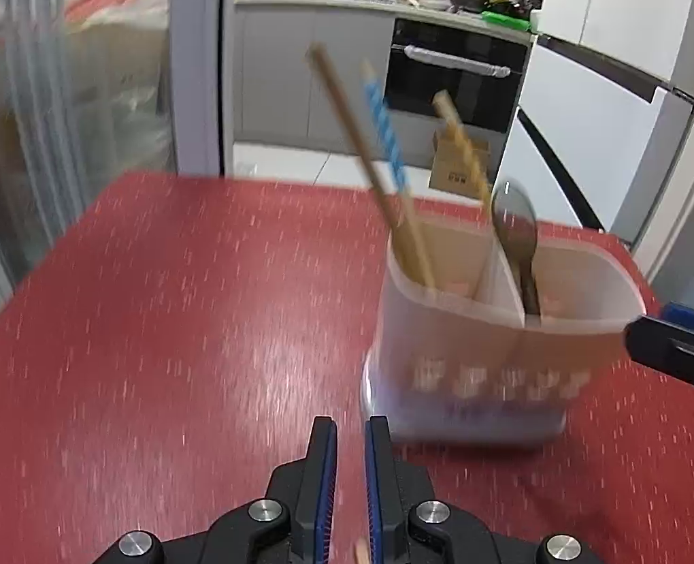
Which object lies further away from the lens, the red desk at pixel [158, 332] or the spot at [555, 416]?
The red desk at pixel [158, 332]

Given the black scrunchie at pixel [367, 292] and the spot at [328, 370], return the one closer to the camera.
I don't see any black scrunchie in this image.

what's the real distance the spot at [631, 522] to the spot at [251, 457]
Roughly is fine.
Roughly 29 cm

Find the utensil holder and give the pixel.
[497, 332]

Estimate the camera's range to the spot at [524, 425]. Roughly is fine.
Roughly 26 cm

